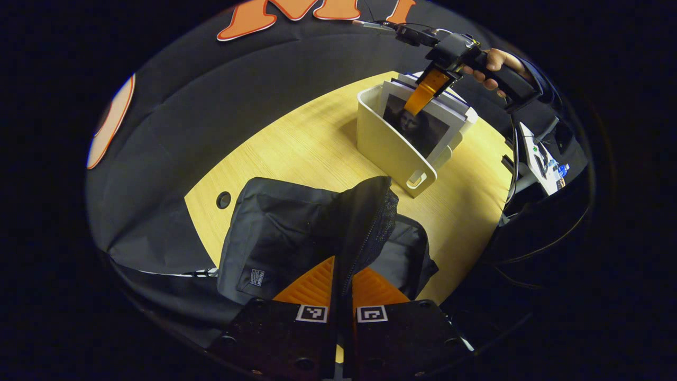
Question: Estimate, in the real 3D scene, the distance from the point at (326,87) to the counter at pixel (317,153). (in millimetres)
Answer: About 307 mm.

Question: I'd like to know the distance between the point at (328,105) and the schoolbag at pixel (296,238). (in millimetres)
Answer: Just about 503 mm.

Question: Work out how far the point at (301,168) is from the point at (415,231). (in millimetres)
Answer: The distance is about 336 mm.

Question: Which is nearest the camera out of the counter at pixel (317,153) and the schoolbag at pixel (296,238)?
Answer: I'd say the schoolbag.

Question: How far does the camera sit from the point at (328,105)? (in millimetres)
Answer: About 522 mm.

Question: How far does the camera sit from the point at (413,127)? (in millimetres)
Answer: 278 mm from the camera.

